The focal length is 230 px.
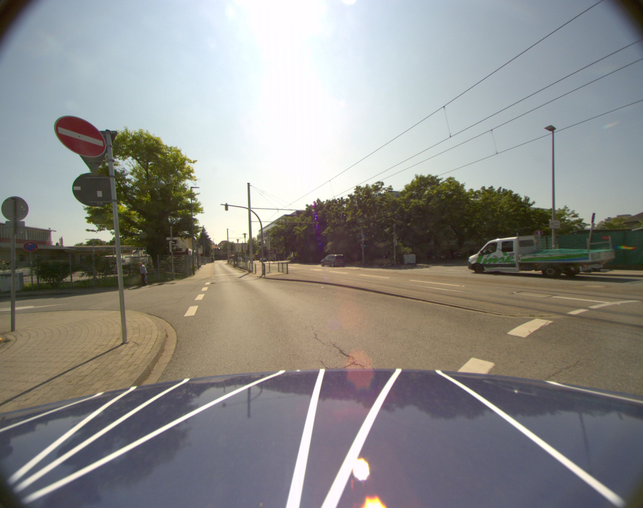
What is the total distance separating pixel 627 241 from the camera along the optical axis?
12615 mm

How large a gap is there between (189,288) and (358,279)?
1039 cm

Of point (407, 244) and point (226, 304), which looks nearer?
point (226, 304)

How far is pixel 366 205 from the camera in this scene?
28215mm

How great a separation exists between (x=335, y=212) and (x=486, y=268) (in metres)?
25.6

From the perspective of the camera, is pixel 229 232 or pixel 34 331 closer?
pixel 34 331

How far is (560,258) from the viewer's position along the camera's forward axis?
11029mm

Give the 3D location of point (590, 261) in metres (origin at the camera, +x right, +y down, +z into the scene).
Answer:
(11.99, 0.23, 10.12)

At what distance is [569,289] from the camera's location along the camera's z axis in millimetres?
8637

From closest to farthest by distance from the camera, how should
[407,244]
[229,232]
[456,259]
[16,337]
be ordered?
[16,337] < [456,259] < [407,244] < [229,232]

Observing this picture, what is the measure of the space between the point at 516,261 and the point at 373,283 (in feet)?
27.2

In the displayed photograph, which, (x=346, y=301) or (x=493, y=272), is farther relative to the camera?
(x=493, y=272)

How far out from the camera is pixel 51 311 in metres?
8.89

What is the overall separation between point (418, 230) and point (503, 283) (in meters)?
21.4

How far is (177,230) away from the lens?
74.8ft

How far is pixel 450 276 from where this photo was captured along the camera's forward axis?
15548 mm

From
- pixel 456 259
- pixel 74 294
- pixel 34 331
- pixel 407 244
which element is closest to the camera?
pixel 34 331

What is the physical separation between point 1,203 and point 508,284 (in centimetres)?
1681

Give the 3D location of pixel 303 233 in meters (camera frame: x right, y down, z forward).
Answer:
(-3.74, -4.45, 44.24)

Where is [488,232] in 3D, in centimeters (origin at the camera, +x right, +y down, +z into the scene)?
(2526, -366, 3447)

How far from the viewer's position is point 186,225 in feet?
77.4

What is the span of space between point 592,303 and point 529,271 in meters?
7.19

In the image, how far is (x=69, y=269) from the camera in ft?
47.5
